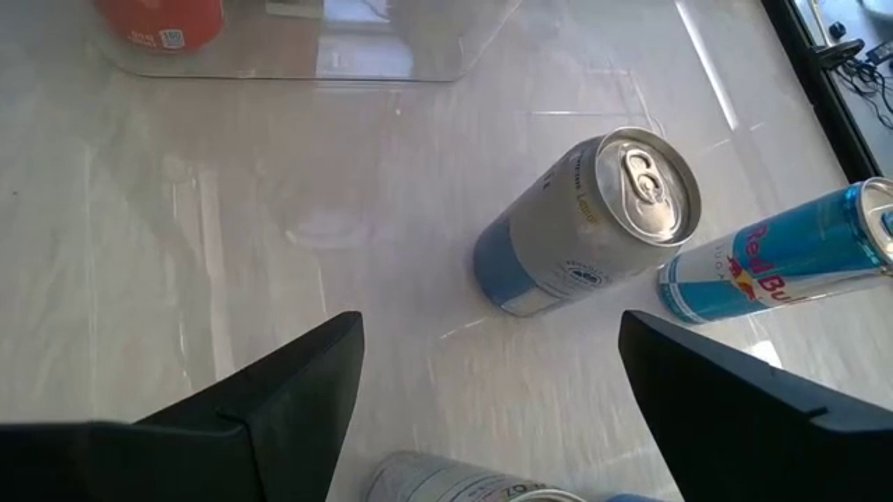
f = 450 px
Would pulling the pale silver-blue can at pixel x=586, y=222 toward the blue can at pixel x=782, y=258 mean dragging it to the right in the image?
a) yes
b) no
a
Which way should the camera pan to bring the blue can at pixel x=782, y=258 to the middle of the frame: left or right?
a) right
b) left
a
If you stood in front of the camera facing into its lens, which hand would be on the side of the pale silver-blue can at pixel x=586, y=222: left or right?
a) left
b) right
a
